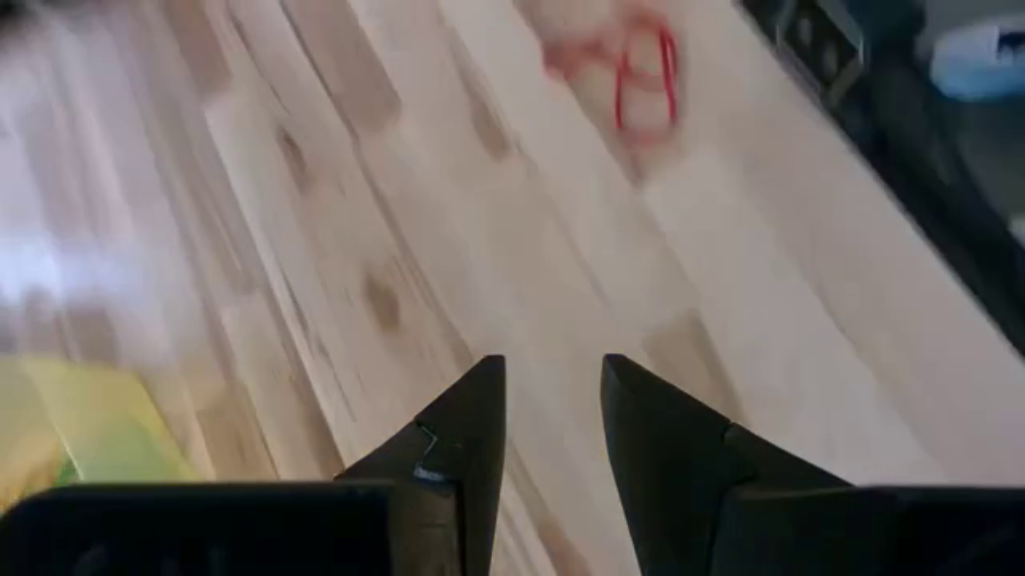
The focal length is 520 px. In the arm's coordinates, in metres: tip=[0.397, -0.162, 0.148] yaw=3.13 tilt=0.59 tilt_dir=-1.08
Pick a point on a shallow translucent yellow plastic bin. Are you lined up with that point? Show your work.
Shallow translucent yellow plastic bin: pixel (84, 431)
Spot straight below the gripper: (634, 378)
Error right in the image ≈ -0.298 m
Error up in the image ≈ -0.030 m
Image right, in the arm's axes = (cos(yaw), sin(yaw)) = (cos(3.13), sin(3.13)) = (-1.000, 0.012)
Image up, in the arm's axes = (-sin(yaw), cos(yaw)) = (-0.012, -1.000)
Move = error right × image right + error up × image up = -0.298 × (-1.000, 0.012) + (-0.030) × (-0.012, -1.000) = (0.298, 0.026) m
Target = tip + move = (0.397, -0.162) + (0.298, 0.026) = (0.695, -0.136) m
Distance to move = √(0.298² + 0.026²) = 0.299 m
Lined up (within 0.02 m)? 0.299 ≥ 0.02, so no
